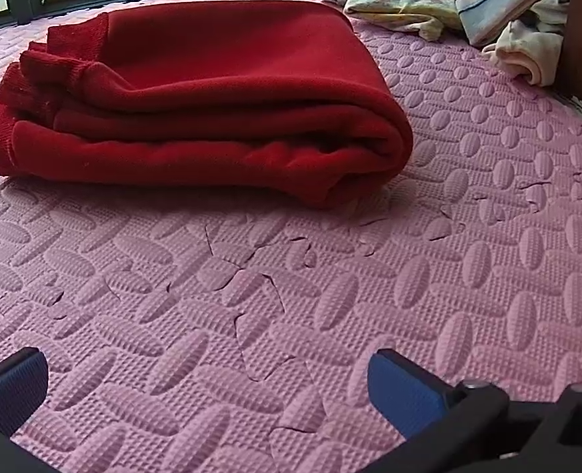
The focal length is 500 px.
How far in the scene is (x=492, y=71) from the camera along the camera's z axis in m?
0.416

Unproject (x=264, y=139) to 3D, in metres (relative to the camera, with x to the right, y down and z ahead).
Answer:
(-0.014, -0.052, 0.260)

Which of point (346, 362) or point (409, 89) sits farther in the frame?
point (409, 89)

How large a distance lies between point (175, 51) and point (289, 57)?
7.3 cm

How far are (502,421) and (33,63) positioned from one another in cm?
28.2

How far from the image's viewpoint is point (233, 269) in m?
0.228

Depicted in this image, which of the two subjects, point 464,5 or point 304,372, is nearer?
point 304,372

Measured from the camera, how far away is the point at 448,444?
71 mm

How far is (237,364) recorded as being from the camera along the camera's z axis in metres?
0.187

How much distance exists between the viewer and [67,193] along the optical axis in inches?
10.77

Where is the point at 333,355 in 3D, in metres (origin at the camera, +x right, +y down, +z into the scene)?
(0.017, 0.046, 0.190)

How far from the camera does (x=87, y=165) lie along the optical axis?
0.822ft

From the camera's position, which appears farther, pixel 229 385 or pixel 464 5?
pixel 464 5

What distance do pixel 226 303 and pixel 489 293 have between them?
0.120 m

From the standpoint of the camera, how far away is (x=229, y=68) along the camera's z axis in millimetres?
293

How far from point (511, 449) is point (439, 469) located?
2.7cm

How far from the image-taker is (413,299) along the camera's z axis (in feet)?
0.696

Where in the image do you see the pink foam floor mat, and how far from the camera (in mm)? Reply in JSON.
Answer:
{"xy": [141, 277], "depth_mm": 221}
